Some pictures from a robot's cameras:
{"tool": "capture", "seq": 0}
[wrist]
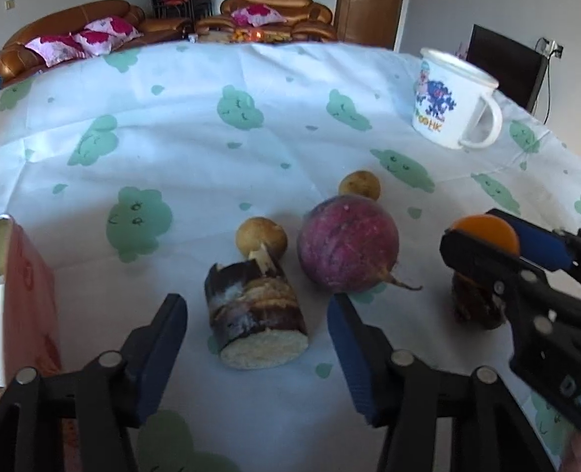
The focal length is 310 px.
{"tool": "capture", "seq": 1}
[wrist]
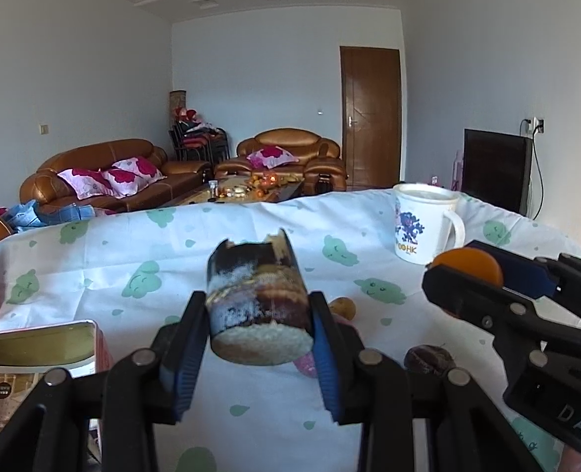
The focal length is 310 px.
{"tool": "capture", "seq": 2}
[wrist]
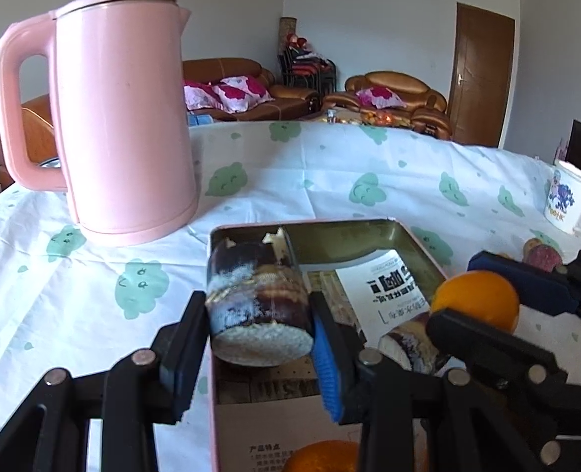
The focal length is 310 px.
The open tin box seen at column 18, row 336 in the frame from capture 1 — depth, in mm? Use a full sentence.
Looking through the camera, the open tin box seen at column 18, row 336 in the frame from capture 1 is about 163 millimeters away.

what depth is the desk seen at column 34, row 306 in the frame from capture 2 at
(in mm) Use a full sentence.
The desk seen at column 34, row 306 in the frame from capture 2 sits 171 millimeters from the camera.

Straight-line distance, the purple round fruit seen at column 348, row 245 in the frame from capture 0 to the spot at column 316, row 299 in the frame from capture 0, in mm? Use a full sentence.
The real-world distance between the purple round fruit seen at column 348, row 245 in the frame from capture 0 and the spot at column 316, row 299 in the frame from capture 0 is approximately 39 millimeters.

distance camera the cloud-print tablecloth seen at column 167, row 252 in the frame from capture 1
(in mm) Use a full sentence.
The distance between the lens and the cloud-print tablecloth seen at column 167, row 252 in the frame from capture 1 is 376 millimeters.

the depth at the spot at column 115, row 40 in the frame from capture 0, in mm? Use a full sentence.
By my estimate, the spot at column 115, row 40 in the frame from capture 0 is 1849 millimeters from the camera.

